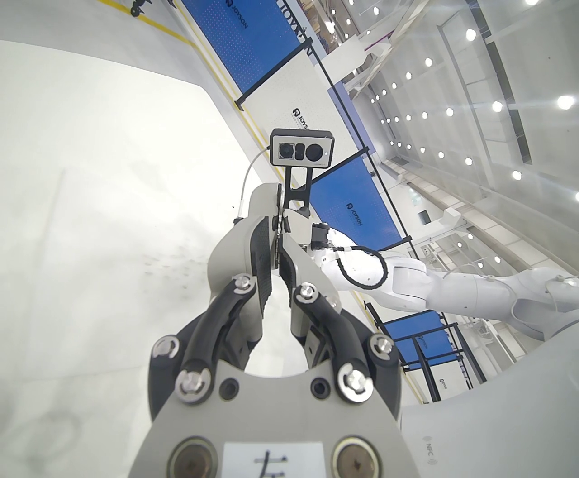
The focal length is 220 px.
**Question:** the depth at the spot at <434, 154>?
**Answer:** 641.9 cm.

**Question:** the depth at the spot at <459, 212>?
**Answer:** 578.4 cm.

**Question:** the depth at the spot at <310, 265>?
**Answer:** 10.7 cm.

